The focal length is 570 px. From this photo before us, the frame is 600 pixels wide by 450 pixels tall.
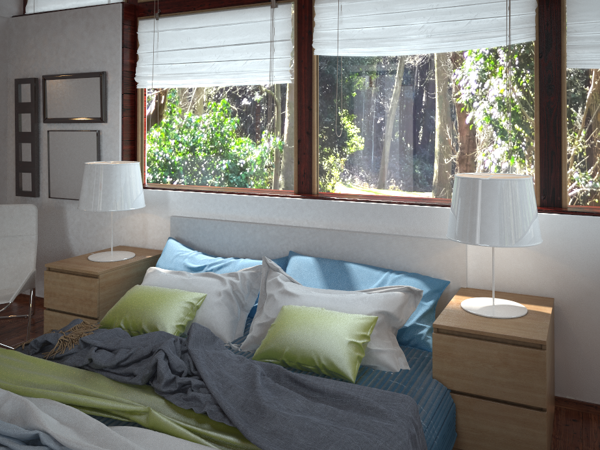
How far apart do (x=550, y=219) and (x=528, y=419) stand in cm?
92

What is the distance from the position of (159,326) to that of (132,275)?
0.82 m

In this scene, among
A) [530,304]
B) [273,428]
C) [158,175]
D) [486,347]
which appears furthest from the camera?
[158,175]

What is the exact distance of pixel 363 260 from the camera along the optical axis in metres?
3.16

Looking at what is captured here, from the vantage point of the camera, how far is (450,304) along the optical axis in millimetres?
2663

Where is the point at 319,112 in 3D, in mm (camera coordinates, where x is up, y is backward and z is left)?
(667, -3336, -115)

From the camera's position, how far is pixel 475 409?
240cm

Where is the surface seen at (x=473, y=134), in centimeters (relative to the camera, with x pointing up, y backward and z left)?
(48, -296, -92)

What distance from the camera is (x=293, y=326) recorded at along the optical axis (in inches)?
99.4

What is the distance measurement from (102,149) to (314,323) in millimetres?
2269

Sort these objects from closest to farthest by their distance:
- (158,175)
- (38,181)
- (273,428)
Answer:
(273,428) → (158,175) → (38,181)

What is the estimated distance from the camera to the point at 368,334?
2493 mm

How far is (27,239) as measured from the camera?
3.90m

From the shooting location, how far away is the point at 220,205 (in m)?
3.58

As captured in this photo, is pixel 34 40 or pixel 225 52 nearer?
pixel 225 52

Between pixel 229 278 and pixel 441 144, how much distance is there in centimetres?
133

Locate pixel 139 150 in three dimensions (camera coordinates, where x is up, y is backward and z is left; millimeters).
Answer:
(520, -3986, 1133)

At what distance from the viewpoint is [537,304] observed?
8.77 feet

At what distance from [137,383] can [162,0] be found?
2.63 m

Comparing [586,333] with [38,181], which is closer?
[586,333]

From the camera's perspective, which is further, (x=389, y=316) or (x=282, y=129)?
(x=282, y=129)

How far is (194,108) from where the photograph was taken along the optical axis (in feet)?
12.3

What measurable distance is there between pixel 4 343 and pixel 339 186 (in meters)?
2.26
